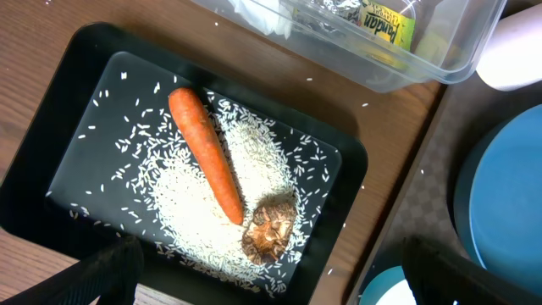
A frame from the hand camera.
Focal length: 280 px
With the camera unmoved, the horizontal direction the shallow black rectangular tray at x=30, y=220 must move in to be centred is right.
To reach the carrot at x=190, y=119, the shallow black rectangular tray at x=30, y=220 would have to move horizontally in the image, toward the right.
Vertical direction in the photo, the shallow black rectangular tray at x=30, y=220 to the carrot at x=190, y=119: up.
